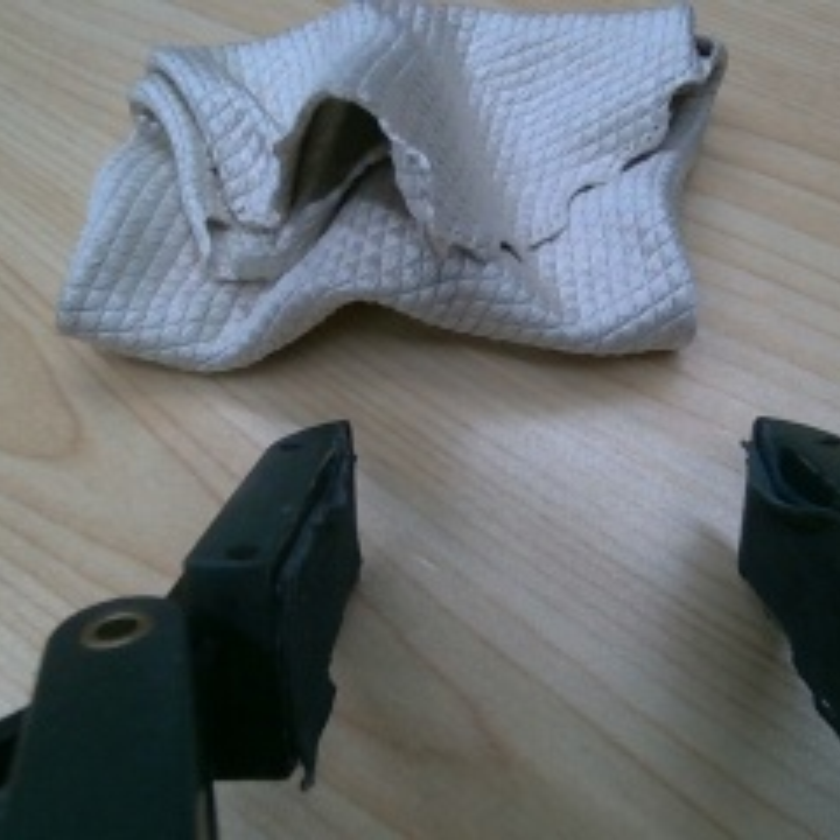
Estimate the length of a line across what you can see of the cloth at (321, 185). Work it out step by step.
True size ~ 9.7 cm
Edge pixels: (96, 185), (680, 185)
Apparent size = 680 - 96 = 584 px
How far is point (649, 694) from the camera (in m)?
0.098
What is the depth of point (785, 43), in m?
0.171
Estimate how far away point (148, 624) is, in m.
0.063
